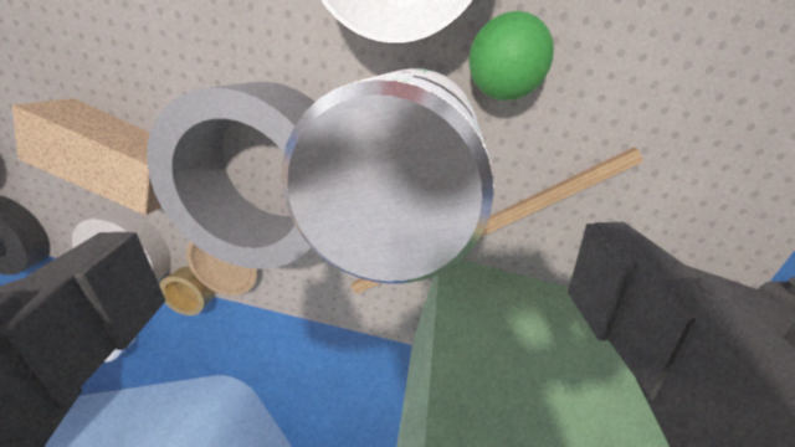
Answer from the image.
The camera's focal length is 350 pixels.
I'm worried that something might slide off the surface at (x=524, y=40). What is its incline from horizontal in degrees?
23

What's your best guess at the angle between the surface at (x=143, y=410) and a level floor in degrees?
90

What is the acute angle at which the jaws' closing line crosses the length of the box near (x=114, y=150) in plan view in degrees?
24

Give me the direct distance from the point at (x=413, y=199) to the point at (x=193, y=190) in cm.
16

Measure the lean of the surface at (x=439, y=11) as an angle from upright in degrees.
29

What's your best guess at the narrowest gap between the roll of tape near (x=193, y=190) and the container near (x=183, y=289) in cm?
7

